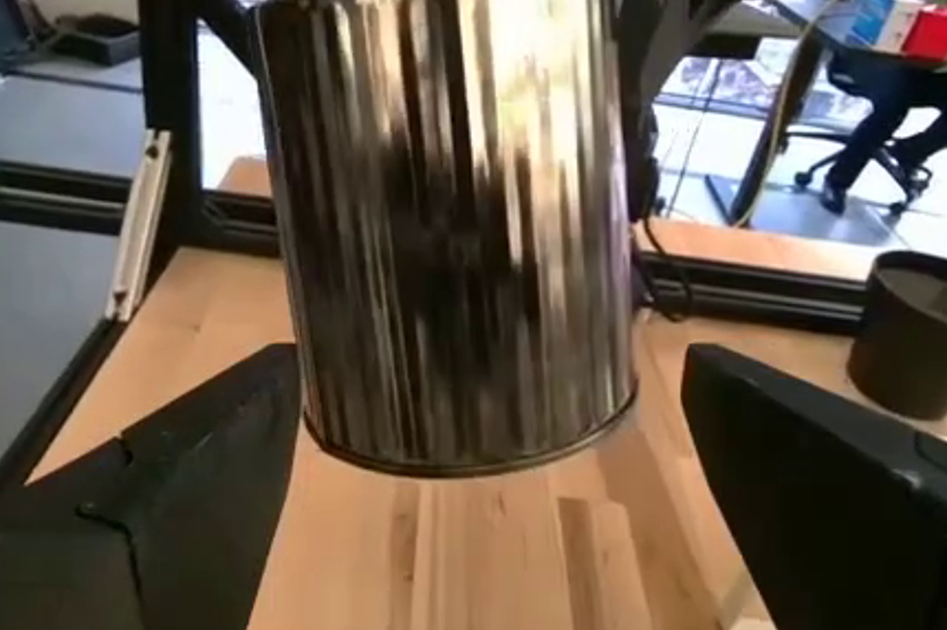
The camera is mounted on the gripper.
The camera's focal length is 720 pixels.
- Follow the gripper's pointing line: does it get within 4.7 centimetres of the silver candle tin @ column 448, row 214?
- yes
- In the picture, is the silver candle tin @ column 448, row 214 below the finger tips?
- no
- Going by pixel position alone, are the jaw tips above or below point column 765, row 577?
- above
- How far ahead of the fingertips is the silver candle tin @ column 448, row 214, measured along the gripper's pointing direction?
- 0.008 metres
